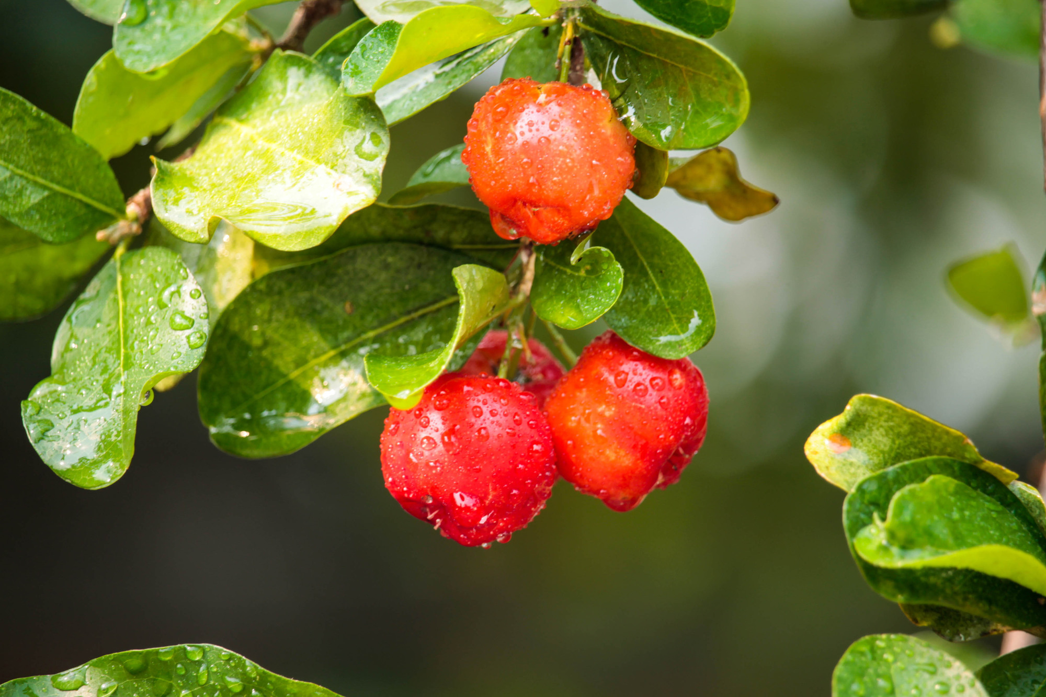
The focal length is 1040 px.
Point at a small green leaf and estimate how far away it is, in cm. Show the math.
Pixel: (114, 364)
Edge pixels: (55, 473), (172, 253)
Size in pixels = sqrt((172 - 55)**2 + (473 - 253)**2) = 249 px
Real size ~ 3.0 cm
Distance = focal length * real size / size in pixels = 1040 * 3.0 / 249 = 12.5 cm
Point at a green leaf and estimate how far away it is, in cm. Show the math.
Pixel: (320, 343)
Edge pixels: (203, 421), (458, 253)
Size in pixels = sqrt((458 - 203)**2 + (421 - 253)**2) = 305 px
Real size ~ 4.1 cm
Distance = focal length * real size / size in pixels = 1040 * 4.1 / 305 = 14.0 cm
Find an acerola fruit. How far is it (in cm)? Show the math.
Pixel: (626, 422)
Edge pixels: (584, 491), (664, 359)
Size in pixels = sqrt((664 - 584)**2 + (491 - 359)**2) = 154 px
Real size ~ 2.0 cm
Distance = focal length * real size / size in pixels = 1040 * 2.0 / 154 = 13.5 cm
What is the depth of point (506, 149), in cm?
11.9
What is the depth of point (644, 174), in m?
0.124
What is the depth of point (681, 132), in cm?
11.6
